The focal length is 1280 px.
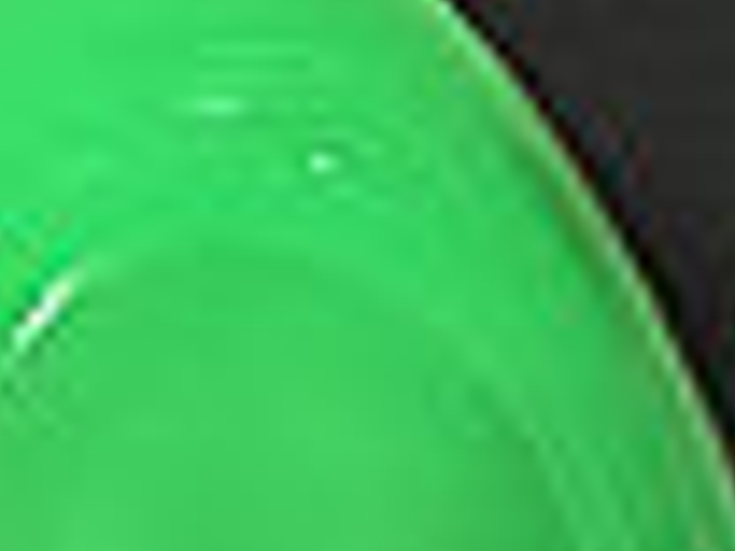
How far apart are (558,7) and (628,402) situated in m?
0.32

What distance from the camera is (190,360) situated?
180mm

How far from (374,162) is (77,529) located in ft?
0.23

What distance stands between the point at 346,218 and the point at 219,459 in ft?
0.12

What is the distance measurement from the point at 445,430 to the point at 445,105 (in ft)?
0.15

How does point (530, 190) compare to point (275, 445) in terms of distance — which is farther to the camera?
point (275, 445)

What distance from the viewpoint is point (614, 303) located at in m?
0.12

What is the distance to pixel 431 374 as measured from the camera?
0.17 meters

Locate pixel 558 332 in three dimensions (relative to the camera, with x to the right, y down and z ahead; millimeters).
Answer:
(20, 6, 130)

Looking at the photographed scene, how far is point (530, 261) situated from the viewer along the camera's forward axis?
132 millimetres

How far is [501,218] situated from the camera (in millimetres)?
135

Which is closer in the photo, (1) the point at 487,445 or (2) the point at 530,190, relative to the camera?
(2) the point at 530,190

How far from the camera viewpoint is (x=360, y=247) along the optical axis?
0.17 meters

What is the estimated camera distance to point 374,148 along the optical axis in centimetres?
15.7

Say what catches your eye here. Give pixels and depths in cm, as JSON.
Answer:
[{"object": "green bowl", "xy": [21, 332], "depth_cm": 19.1}]

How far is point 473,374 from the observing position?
163 millimetres

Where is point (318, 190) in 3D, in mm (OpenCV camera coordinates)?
(-6, -11, 169)
